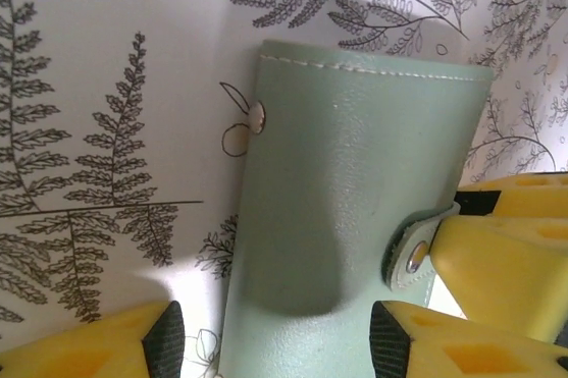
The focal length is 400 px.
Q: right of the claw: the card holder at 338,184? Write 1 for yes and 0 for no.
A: 1
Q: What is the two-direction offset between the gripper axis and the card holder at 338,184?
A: right by 0.5 inches and up by 1.3 inches
